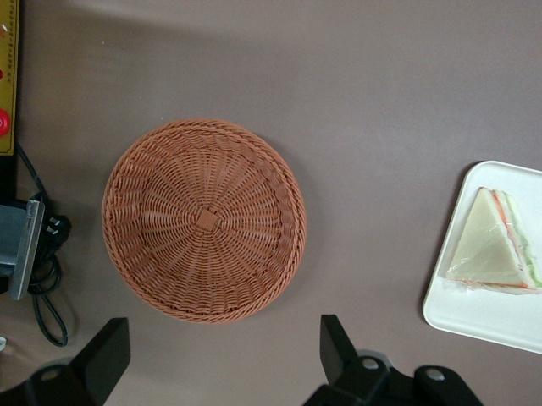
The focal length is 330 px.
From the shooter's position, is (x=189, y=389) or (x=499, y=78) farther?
(x=189, y=389)

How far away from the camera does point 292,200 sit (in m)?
0.438

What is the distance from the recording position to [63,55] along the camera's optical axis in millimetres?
491

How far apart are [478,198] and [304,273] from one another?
0.280m

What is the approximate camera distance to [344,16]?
0.456 meters

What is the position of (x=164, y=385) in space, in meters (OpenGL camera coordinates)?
(-0.189, -0.310, -0.568)

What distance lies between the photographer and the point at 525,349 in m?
0.507

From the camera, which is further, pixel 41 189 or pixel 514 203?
pixel 41 189

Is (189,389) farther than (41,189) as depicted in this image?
Yes

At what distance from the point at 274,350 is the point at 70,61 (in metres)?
0.554

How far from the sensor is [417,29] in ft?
1.482

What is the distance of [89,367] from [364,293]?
0.463 m

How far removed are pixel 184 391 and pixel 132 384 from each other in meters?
0.093

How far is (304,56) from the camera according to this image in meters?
0.467

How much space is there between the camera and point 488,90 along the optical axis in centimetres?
45.7

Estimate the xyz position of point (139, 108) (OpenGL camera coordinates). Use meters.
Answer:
(-0.203, 0.150, -0.495)

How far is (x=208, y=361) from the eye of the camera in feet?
1.820

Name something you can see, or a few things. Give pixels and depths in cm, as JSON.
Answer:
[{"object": "tray", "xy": [474, 315], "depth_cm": 50.6}]
